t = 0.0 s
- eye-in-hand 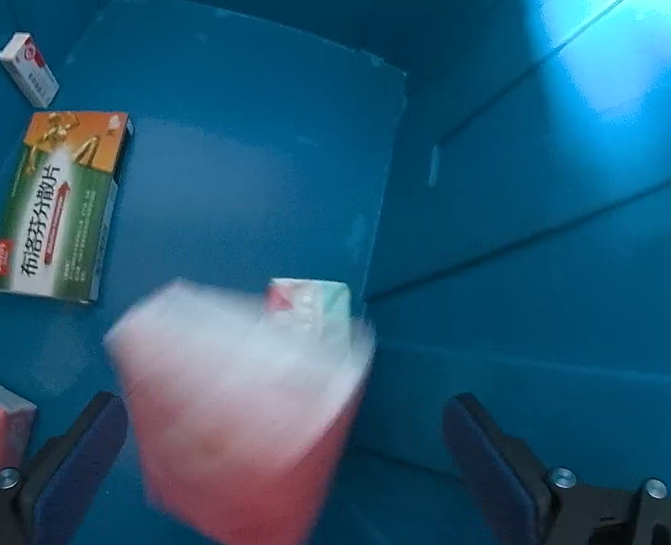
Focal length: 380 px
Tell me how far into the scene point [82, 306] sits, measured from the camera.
8.5 inches
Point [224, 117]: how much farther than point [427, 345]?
3.1 inches
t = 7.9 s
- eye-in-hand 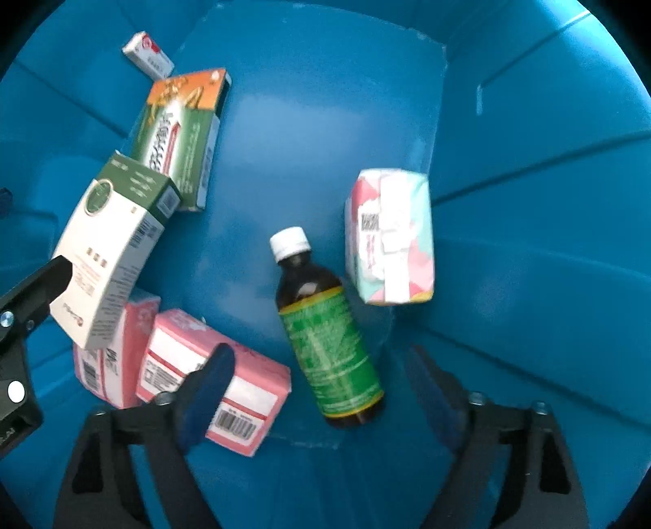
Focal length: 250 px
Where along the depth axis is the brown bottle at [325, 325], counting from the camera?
6.4 inches
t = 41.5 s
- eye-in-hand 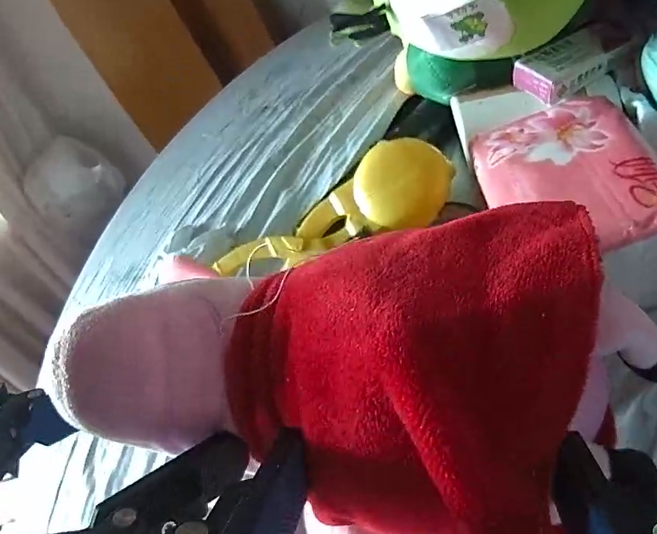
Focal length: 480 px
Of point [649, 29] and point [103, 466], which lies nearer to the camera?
point [649, 29]
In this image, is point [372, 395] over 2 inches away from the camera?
yes
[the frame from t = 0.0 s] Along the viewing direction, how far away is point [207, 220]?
9.9 inches
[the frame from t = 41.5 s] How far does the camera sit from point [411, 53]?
11.0 inches
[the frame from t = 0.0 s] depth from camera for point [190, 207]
9.9 inches
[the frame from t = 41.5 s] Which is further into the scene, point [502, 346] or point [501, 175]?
point [501, 175]
